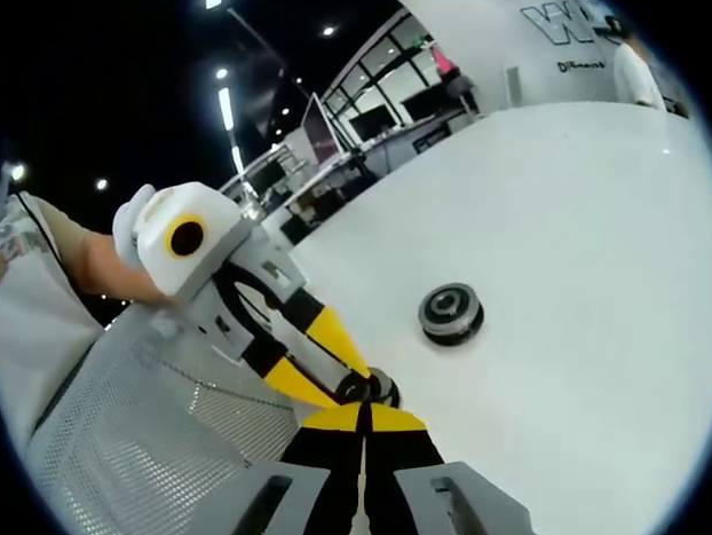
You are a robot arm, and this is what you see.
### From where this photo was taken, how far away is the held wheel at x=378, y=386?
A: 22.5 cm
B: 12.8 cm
B

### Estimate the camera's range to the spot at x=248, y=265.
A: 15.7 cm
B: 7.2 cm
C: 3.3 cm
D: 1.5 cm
A

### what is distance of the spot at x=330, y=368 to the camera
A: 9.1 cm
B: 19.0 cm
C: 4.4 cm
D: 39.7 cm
B

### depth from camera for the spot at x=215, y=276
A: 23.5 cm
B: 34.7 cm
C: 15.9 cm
C

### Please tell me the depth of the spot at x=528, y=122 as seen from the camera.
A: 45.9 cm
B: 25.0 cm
A

